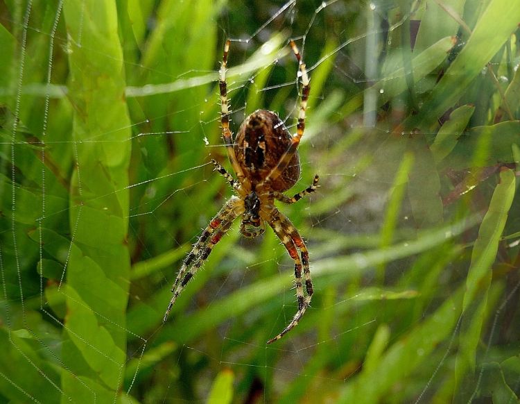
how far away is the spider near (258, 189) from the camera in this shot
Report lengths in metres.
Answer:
0.080 m
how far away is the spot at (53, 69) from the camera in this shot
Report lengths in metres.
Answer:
0.071 m
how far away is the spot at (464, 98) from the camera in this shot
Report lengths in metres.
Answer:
0.078 m
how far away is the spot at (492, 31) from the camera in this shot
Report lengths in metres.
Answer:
0.073 m
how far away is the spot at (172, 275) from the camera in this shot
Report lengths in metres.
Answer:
0.080 m
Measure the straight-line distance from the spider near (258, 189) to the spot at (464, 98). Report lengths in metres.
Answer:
0.024 m
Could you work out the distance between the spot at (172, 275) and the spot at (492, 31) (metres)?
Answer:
0.042 m
